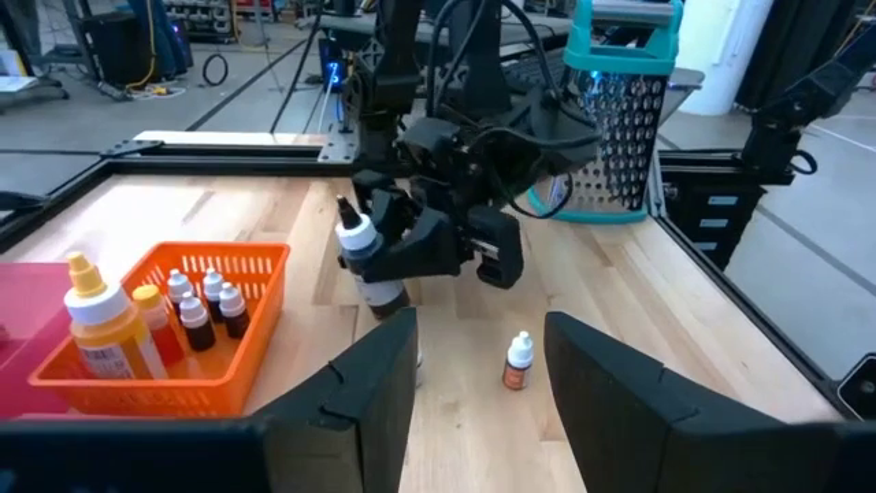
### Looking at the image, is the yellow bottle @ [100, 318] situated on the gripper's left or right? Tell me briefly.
Left, I think.

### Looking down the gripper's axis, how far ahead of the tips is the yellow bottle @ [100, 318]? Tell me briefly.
124mm forward.

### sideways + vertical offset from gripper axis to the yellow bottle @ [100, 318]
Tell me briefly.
Move 205mm left and 65mm down.

